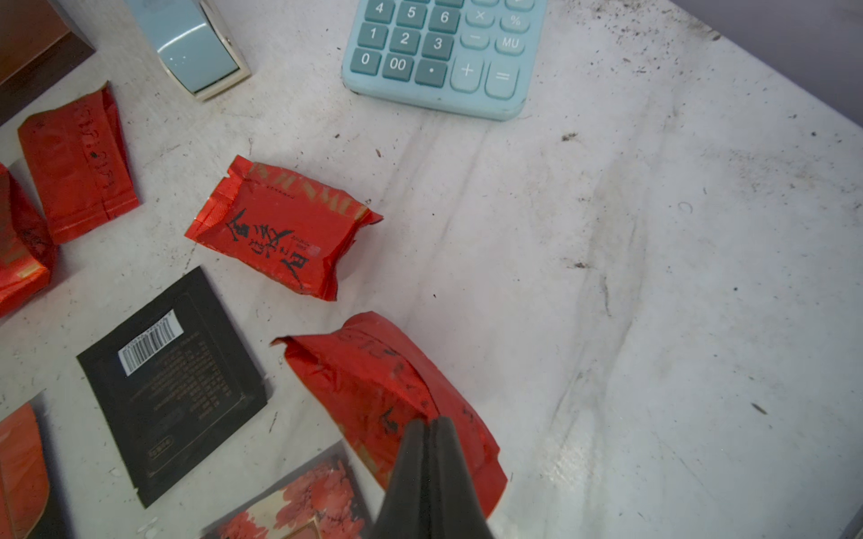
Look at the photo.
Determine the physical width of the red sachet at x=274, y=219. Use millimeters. Approx. 55 millimeters.
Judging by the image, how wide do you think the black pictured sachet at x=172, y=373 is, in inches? Approx. 3.2 inches.
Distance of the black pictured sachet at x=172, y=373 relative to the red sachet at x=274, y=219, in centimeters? Approx. 9.7 centimeters.
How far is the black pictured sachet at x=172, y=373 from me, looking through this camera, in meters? Approx. 0.165 meters.
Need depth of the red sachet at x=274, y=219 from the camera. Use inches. Approx. 6.3 inches.
